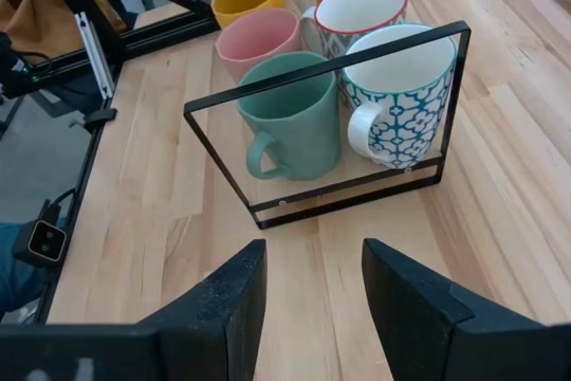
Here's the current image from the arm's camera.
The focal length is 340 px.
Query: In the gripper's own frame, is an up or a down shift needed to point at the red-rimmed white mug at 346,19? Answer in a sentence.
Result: For pointing at the red-rimmed white mug at 346,19, the required vertical shift in the tool frame is up.
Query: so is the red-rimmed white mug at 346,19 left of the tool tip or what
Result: no
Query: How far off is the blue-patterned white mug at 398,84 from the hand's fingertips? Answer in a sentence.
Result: The blue-patterned white mug at 398,84 sits 182 millimeters from the gripper's fingertips.
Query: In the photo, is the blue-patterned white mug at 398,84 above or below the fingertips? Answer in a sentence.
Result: In the photo, the blue-patterned white mug at 398,84 is above the fingertips.
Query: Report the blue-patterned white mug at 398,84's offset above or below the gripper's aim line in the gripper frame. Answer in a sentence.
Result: The up/down offset of the blue-patterned white mug at 398,84 from the tool axis, in the end effector's frame, is 42 millimeters up.
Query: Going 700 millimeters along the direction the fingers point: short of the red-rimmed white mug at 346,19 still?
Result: no
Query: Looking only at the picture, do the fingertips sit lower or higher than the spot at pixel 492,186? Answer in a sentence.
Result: In the picture, the fingertips appear lower than the spot at pixel 492,186.
